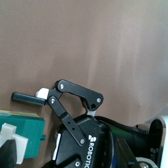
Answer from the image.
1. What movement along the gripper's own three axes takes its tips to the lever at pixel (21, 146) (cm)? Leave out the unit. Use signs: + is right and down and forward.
-4.2, 0.2, -0.5
